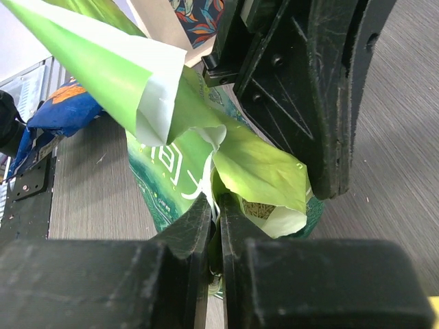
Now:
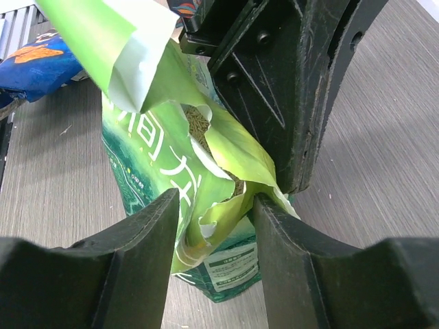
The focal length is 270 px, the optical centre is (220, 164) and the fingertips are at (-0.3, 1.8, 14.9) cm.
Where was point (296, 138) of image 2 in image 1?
[325, 150]
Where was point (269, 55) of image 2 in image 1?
[287, 73]
